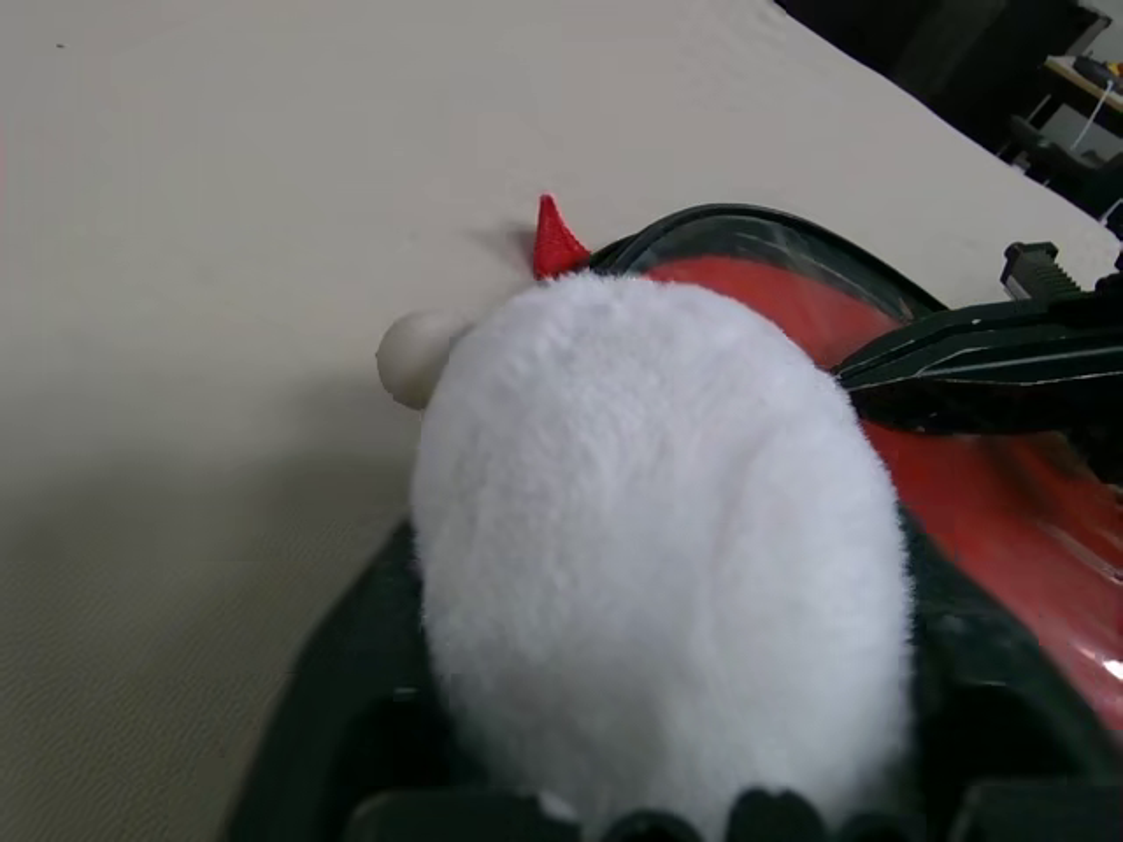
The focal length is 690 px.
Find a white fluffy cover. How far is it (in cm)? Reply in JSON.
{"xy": [657, 562], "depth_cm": 5.7}
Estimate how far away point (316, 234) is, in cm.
16.2
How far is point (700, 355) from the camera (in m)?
0.066
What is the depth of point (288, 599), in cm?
10.7
